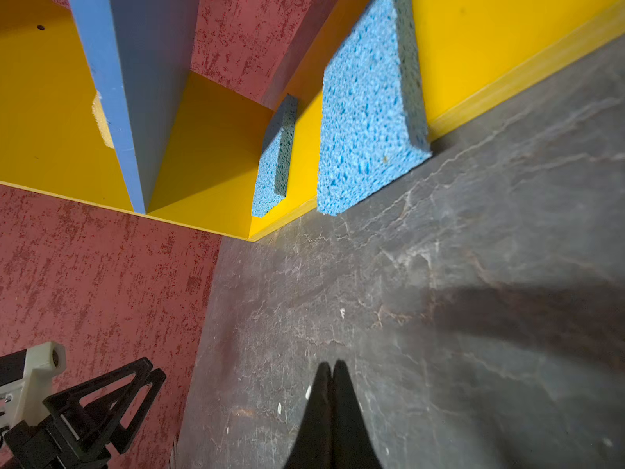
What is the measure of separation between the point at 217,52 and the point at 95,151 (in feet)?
1.214

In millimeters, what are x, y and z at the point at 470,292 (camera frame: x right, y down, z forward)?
(60, 20, 96)

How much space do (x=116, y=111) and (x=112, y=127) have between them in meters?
0.018

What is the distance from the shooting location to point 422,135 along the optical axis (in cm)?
11.4

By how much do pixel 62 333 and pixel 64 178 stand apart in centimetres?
43.1

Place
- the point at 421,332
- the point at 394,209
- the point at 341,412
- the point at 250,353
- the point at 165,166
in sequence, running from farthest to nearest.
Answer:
1. the point at 165,166
2. the point at 250,353
3. the point at 394,209
4. the point at 421,332
5. the point at 341,412

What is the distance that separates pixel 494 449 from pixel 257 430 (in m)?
0.211

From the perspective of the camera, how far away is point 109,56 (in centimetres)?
10.6

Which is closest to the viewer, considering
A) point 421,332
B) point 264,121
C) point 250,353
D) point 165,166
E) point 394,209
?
point 421,332

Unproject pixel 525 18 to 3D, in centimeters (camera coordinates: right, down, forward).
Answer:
(7.5, -7.1, 8.6)

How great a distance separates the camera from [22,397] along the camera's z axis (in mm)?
269

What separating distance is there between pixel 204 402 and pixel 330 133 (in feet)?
1.454

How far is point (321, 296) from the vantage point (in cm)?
19.0

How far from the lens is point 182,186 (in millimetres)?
337

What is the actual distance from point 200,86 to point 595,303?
43.2cm

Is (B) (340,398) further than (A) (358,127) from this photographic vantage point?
No

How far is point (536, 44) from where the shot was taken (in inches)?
3.21

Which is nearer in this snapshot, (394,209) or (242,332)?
(394,209)

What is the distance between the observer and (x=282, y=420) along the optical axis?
202mm

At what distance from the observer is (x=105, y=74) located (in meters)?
0.115

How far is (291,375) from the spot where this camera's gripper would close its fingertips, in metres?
0.122

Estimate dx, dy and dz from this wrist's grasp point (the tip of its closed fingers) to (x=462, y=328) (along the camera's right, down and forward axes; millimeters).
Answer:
(52, -16, 1)

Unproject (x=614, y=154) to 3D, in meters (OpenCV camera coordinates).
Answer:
(0.084, -0.021, 0.068)

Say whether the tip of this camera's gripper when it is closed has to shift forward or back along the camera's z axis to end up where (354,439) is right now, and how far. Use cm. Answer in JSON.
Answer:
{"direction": "back", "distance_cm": 3.3}

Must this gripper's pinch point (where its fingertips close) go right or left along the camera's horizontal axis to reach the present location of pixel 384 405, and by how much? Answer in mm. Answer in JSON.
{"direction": "right", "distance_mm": 29}

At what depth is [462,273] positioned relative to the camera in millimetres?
101

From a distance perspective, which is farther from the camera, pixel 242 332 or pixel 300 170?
pixel 242 332
